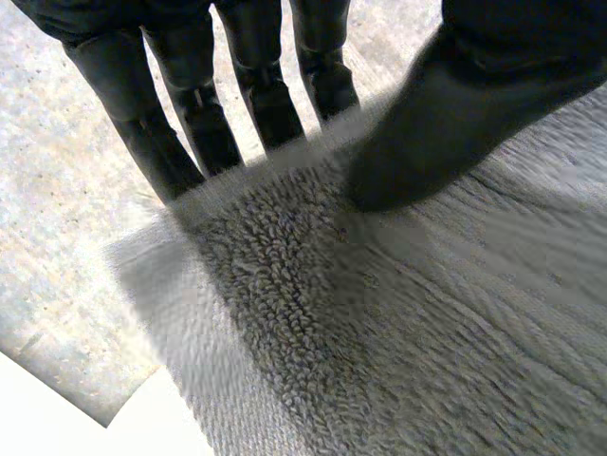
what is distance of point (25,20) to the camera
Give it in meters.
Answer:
0.409m
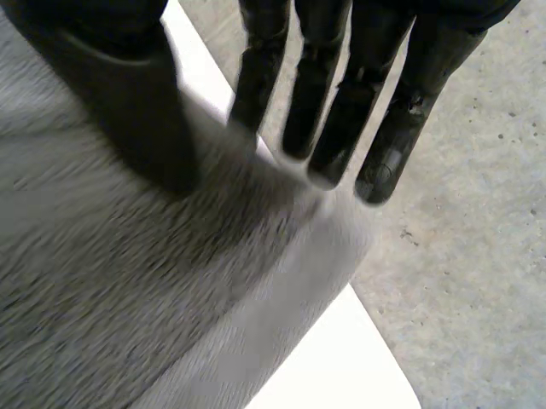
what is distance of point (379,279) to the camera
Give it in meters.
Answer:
0.483m
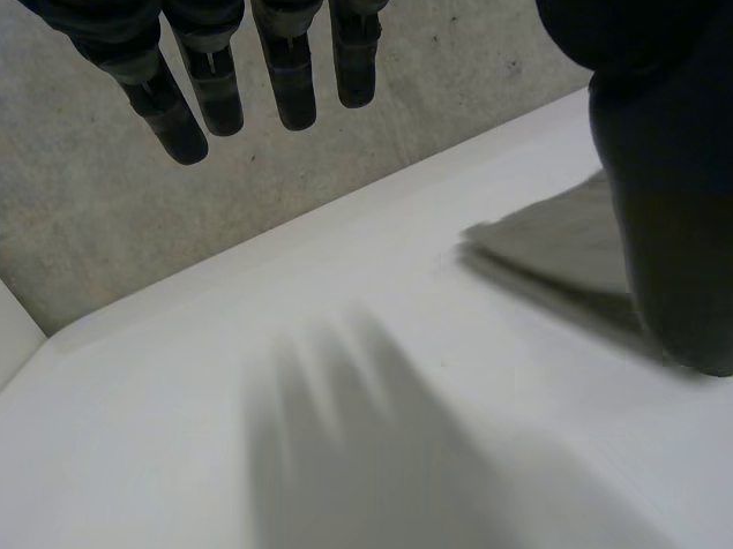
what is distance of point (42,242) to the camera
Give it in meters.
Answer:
0.588m
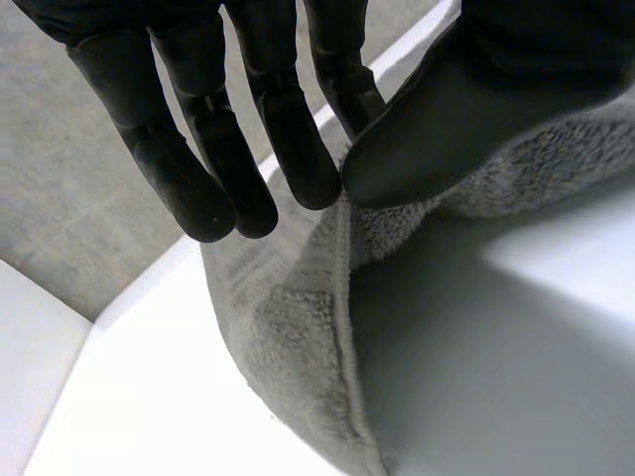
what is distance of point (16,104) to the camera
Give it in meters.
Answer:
0.541m
